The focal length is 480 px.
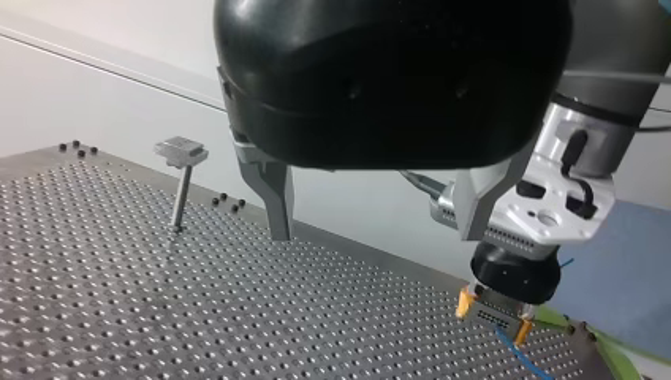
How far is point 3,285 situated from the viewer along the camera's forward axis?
1.317 feet

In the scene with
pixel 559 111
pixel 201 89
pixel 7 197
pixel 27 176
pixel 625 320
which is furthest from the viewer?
pixel 201 89

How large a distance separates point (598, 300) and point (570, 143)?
575mm

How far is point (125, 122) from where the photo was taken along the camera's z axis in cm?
123.3

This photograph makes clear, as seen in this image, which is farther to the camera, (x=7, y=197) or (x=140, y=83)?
(x=140, y=83)

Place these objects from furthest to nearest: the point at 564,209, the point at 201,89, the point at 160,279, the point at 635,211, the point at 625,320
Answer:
1. the point at 201,89
2. the point at 635,211
3. the point at 625,320
4. the point at 160,279
5. the point at 564,209

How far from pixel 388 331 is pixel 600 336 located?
36.0cm

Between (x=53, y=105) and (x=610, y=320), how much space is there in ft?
4.424

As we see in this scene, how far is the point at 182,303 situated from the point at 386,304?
236 mm

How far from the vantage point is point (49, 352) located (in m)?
0.353

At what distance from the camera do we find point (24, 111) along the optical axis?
127.9cm

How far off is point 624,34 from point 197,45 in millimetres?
1161

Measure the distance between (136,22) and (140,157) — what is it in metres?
0.367

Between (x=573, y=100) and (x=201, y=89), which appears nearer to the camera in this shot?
(x=573, y=100)

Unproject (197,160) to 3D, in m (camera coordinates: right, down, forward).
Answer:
(-0.157, -0.048, 0.524)

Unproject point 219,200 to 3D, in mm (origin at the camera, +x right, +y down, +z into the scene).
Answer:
(-179, -7, 706)

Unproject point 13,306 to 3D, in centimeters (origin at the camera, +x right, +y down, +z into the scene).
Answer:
(-26.1, 8.1, 38.3)

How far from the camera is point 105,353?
0.367m

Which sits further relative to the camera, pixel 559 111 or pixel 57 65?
pixel 57 65

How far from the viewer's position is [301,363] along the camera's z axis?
42.8 centimetres

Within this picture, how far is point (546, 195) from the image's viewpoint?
32.9 cm

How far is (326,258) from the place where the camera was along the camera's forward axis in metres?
0.638

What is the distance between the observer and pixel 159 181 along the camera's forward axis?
0.705 meters
